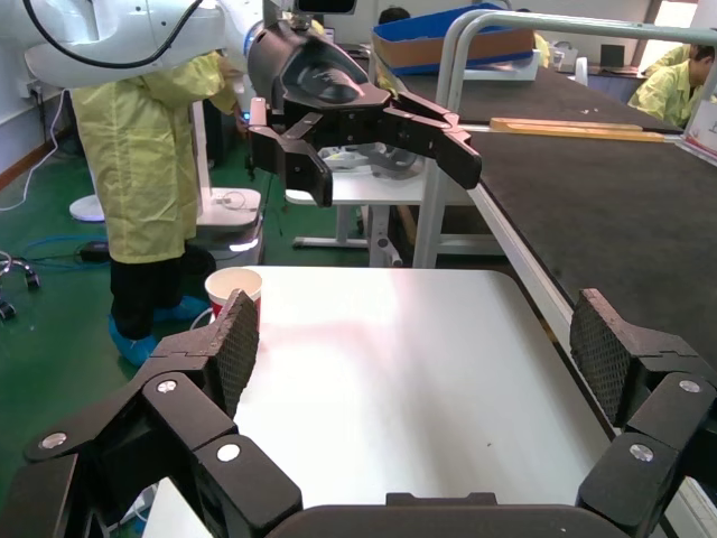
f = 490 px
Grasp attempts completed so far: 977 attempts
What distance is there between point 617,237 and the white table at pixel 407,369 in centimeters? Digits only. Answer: 35.3
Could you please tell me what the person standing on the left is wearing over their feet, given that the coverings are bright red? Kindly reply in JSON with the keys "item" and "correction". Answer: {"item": "shoe covers", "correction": "The coverings are blue, not bright red."}
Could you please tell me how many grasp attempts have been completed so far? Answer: 977 attempts
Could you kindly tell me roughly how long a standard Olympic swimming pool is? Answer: A standard Olympic swimming pool is 50 metres long.
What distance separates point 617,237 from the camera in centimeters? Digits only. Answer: 65.6
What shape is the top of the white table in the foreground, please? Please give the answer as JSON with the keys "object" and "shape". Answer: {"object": "white tabletop", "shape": "rectangular with rounded corners"}
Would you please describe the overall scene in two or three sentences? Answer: This looks like a robotics workspace, with black gripper fingers reaching over a mostly empty white table and another robot arm with a black gripper hanging above it. A cup sits near the left edge of the table, and a dark-topped surface with a metal rail runs along the right. People in yellow coats can be seen in the background, above a green floor.
